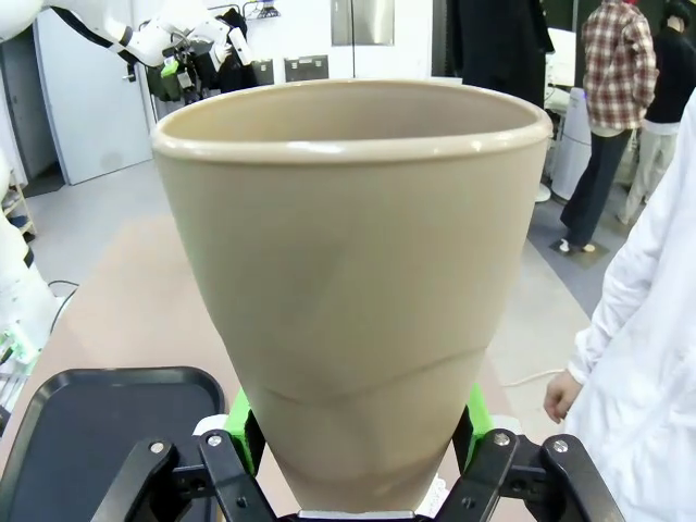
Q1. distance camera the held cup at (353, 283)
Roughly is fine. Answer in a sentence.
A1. The held cup at (353, 283) is at a depth of 0.06 m.

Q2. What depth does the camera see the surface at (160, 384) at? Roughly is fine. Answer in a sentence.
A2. The distance between the camera and the surface at (160, 384) comes out to 0.40 m.

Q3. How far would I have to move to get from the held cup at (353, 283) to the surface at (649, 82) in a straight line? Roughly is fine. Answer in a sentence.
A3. Measured in 3D, the distance from the held cup at (353, 283) to the surface at (649, 82) is 1.89 m.

